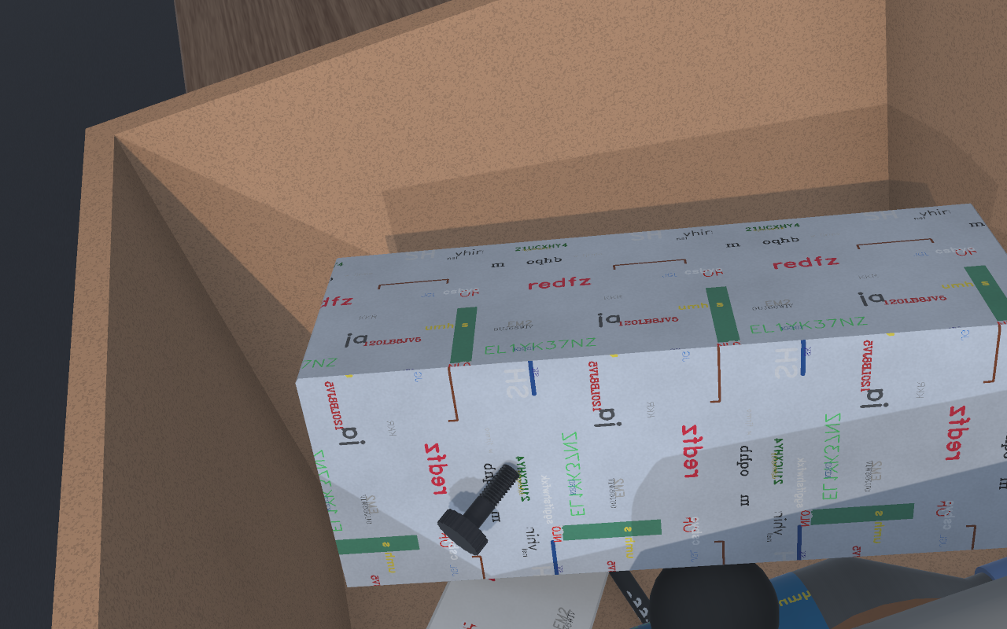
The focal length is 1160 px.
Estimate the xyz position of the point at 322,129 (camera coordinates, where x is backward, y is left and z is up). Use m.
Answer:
(-0.412, 0.064, 0.066)

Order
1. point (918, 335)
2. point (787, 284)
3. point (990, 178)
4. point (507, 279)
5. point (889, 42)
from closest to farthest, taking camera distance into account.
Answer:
point (918, 335) → point (787, 284) → point (507, 279) → point (990, 178) → point (889, 42)

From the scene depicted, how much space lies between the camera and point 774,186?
0.478 m

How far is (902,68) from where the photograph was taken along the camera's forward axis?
0.437m

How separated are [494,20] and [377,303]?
0.117m

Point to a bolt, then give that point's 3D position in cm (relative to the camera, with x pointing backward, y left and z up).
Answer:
[477,513], at (-31.9, 0.7, -5.5)

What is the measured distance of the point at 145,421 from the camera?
1.063 feet

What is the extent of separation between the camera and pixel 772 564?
0.463 metres

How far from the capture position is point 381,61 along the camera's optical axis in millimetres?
400

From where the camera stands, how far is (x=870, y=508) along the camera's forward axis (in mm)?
332

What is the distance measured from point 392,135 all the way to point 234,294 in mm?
91

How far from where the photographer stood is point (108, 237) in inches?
13.83

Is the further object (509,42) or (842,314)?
(509,42)

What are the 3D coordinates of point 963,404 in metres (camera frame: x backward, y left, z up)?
(-0.312, -0.124, -0.024)

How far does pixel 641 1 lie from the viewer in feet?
1.339

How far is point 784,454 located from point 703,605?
53 mm

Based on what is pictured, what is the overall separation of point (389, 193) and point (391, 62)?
5.5 centimetres

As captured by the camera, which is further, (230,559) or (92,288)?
(230,559)
